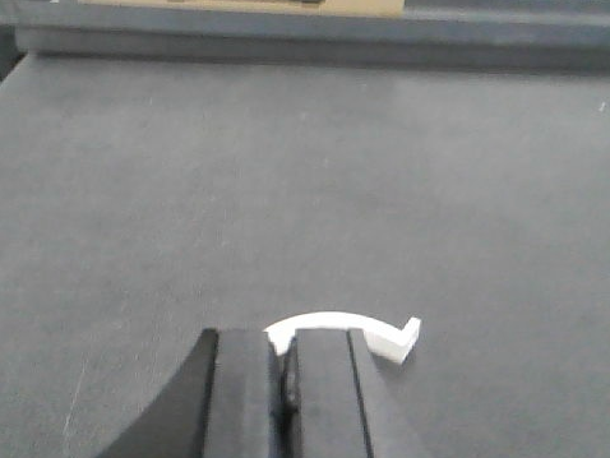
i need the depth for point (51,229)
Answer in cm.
57.7 cm

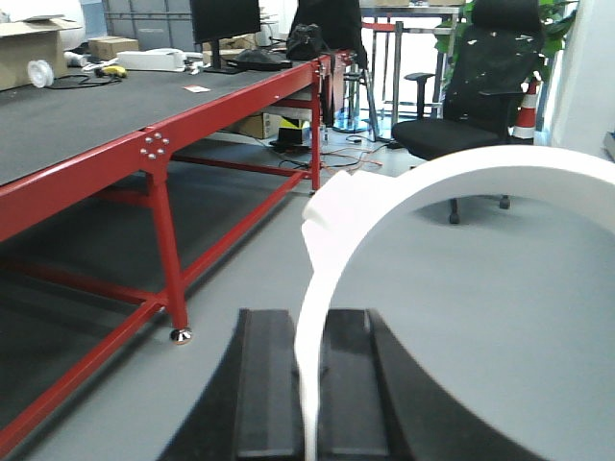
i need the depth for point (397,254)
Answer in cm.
220.7 cm

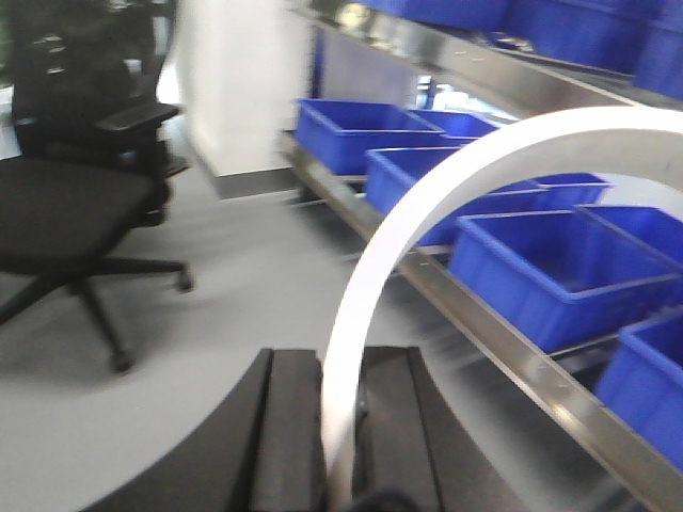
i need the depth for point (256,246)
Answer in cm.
202.3 cm

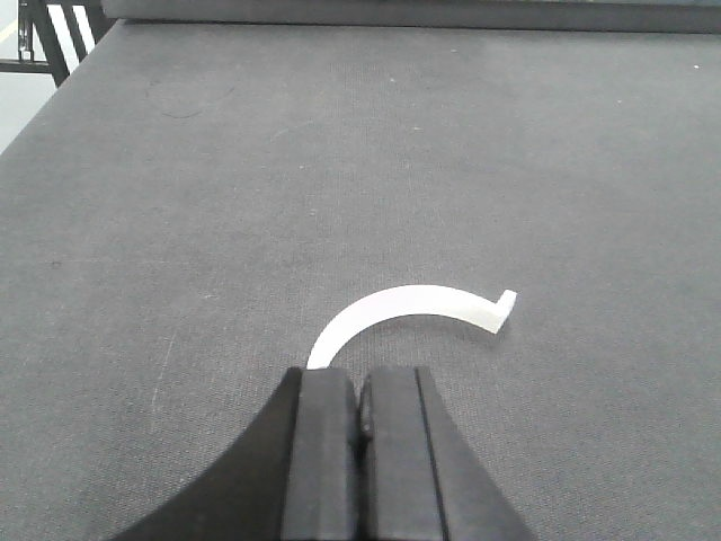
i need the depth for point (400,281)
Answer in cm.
43.4 cm

